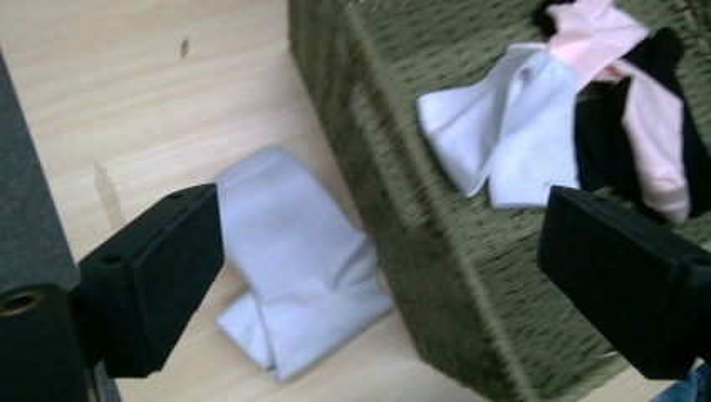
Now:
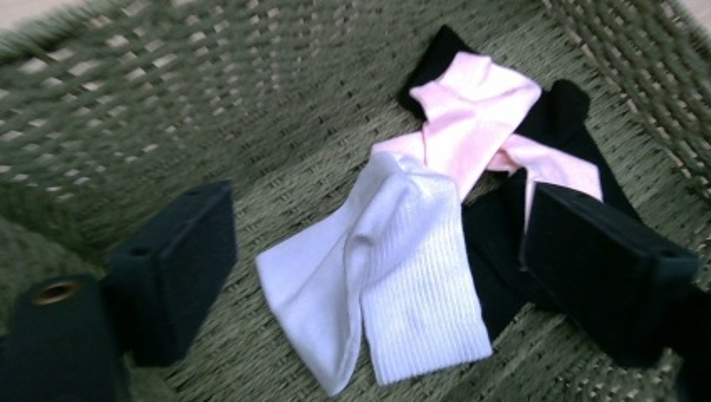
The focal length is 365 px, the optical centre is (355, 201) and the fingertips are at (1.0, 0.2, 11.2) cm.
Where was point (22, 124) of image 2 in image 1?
out of view
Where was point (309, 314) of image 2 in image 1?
[459, 137]
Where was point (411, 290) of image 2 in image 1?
[527, 148]
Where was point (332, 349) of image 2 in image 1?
[476, 160]
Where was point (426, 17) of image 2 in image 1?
out of view
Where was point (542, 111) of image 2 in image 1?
[644, 52]
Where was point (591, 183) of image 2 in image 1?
[674, 110]
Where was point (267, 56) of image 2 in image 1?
out of view
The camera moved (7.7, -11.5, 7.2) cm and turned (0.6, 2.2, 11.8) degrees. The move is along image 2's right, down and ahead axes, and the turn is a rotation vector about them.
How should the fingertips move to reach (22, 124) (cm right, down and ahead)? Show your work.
Same point in image 1: out of view, so can't triangulate
Depth: about 13.6 cm
Right of the camera = (x - centre x) * depth / focal length = (22 - 355) * 13.6 / 365 = -12.4 cm
Down from the camera = (y - centre y) * depth / focal length = (124 - 201) * 13.6 / 365 = -2.9 cm
Offset = (right, down, depth) - fingertips = (-12.4, -2.9, 13.6) - (1.0, 0.2, 11.2) = (-13.4, -3.1, 2.4) cm
Between the fingers? no
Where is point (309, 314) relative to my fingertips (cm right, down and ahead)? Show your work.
Same point in image 1: (459, 137)
Lens distortion: small
Corrected for the turn = (459, 137) rotated by (-0.6, -2.2, -11.8) degrees = (429, 123)
Disparity in y = 123 - 314 = -191 px
Pixels from centre = 123 - 201 = -78 px
Depth = (focal length * move down - pixels from centre * move ahead) / disparity = (365 * (-11.5) - (-78) * 7.2) / (-191) = (-4197.5 - (-561.6)) / (-191) = -3635.9 / (-191) = 19.0 cm
Right of the camera = (x - centre x) * depth / focal length = (309 - 355) * 19.0 / 365 = -2.4 cm
Down from the camera = (y - centre y) * depth / focal length = (314 - 201) * 19.0 / 365 = 5.9 cm
Offset = (right, down, depth) - fingertips = (-2.4, 5.9, 19.0) - (1.0, 0.2, 11.2) = (-3.4, 5.7, 7.8) cm
Between the fingers? no
